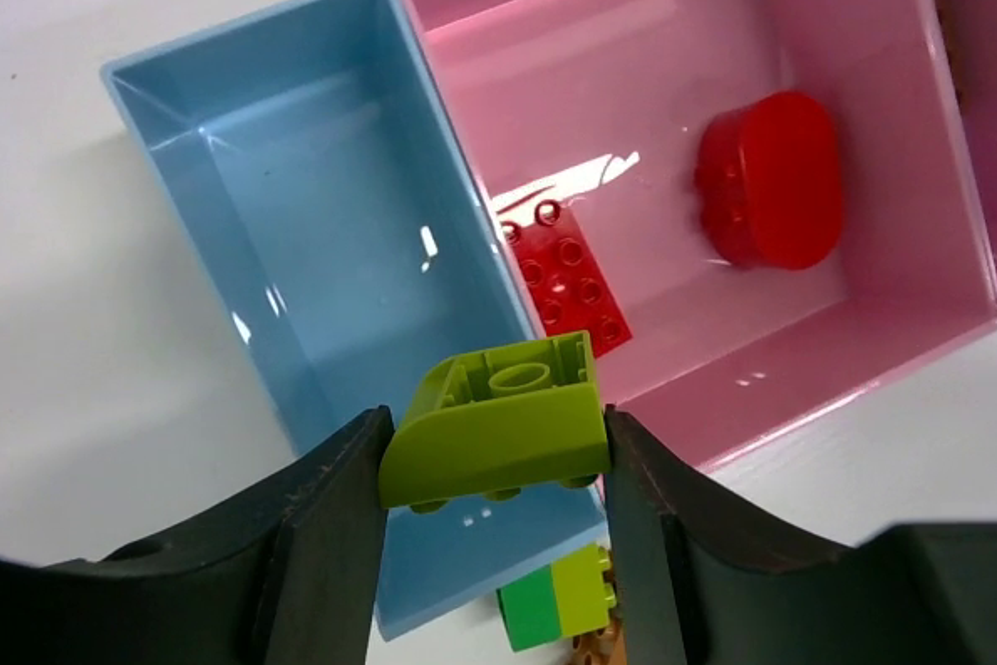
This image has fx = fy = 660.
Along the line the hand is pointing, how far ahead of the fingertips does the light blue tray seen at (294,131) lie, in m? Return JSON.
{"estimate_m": 0.121}
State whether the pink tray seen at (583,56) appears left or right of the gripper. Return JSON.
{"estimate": "right"}
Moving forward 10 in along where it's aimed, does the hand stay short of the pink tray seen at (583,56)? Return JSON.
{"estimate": false}
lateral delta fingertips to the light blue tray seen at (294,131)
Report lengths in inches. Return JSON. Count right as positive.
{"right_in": -2.9}
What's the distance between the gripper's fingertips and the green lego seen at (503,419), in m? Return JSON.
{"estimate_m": 0.026}
